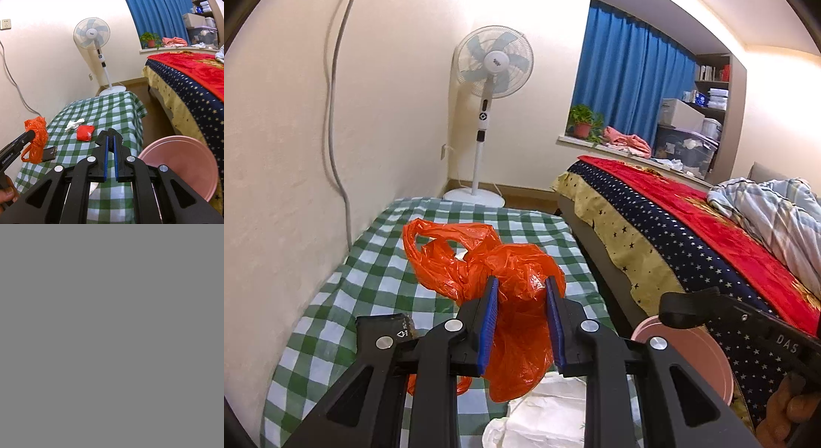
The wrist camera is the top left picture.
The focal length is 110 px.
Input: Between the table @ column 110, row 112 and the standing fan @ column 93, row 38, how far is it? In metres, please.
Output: Estimated: 1.02 metres.
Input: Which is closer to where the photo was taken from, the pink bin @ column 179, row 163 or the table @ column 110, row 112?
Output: I'd say the pink bin.
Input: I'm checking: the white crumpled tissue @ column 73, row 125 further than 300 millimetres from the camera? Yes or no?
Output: Yes
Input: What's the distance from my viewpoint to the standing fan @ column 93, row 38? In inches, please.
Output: Its depth is about 39 inches.
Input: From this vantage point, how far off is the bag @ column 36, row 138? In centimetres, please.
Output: Estimated at 17 centimetres.
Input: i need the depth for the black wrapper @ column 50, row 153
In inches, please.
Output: 14 inches from the camera.
